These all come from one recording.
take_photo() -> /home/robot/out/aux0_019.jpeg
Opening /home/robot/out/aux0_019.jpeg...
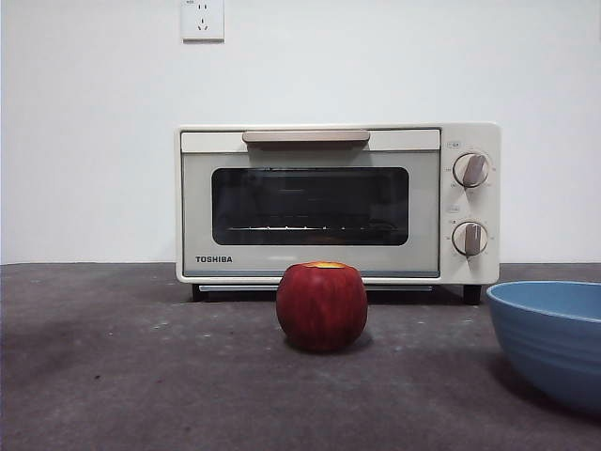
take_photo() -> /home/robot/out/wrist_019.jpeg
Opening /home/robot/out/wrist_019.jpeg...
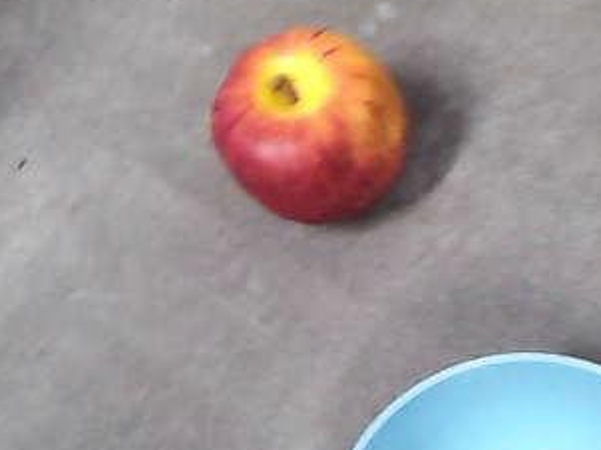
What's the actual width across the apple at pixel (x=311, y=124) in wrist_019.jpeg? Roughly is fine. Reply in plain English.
3 inches wide.
